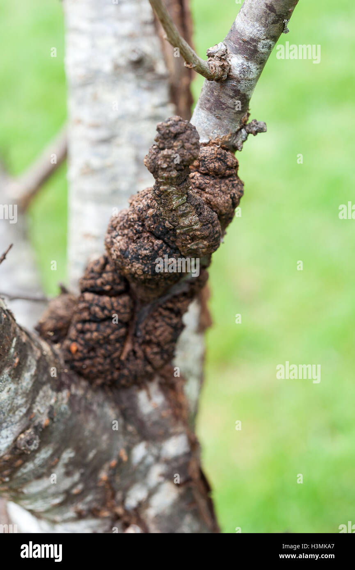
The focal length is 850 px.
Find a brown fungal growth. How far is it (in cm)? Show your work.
Position in the image: (134, 245)
Endpoints: (98, 384), (210, 142)
Span in the image = sqrt((210 - 98)**2 + (384 - 142)**2) = 267 px
Real span ~ 14.0 cm
Distance = focal length * real span / span in the image = 850 * 14.0 / 267 = 44.6 cm
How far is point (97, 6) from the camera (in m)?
0.551
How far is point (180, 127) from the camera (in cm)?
38.1
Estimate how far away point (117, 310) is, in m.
0.476
